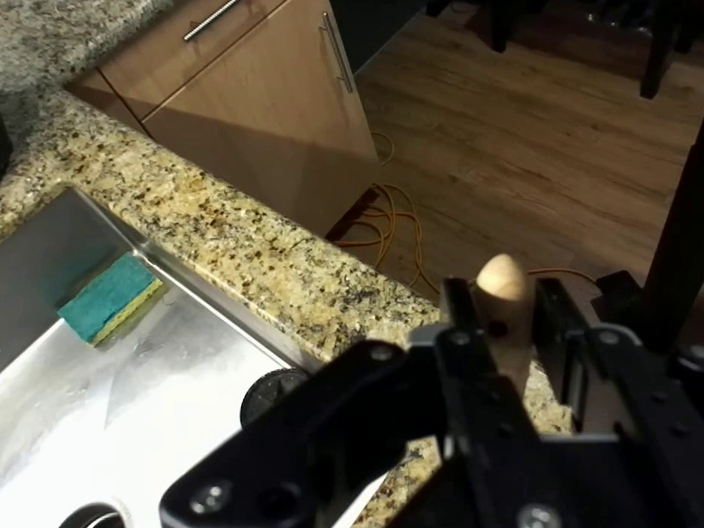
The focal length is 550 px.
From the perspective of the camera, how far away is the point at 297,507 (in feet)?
0.282

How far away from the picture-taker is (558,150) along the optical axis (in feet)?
5.190

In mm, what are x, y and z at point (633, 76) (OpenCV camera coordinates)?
(886, -590, 1659)

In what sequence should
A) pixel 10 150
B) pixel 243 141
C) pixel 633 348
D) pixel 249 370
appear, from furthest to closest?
pixel 243 141 → pixel 10 150 → pixel 249 370 → pixel 633 348

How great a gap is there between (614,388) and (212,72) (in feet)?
3.421

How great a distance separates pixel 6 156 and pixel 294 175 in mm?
681

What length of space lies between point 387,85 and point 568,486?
195.9 cm

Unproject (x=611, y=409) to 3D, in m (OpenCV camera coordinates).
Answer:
(0.049, 0.028, 0.100)

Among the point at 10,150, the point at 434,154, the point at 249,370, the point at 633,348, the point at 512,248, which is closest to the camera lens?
the point at 633,348

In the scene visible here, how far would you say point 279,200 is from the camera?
4.332 feet

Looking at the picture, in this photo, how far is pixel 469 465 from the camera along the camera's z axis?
8.1 centimetres

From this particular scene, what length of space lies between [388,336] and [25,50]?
29.44 inches

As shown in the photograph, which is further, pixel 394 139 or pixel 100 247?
pixel 394 139

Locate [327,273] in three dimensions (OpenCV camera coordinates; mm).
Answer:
(-21, 8, 500)

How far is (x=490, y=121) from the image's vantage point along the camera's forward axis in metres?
1.713

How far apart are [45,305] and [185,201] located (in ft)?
0.913

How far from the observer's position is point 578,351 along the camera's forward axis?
0.125 meters

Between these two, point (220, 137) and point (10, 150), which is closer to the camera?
point (10, 150)

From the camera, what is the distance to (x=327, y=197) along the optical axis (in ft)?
4.790

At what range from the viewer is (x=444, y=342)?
12.5cm

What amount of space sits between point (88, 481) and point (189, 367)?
156 millimetres

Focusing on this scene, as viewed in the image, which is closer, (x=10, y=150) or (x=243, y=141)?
(x=10, y=150)

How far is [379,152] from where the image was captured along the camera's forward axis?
176.2cm
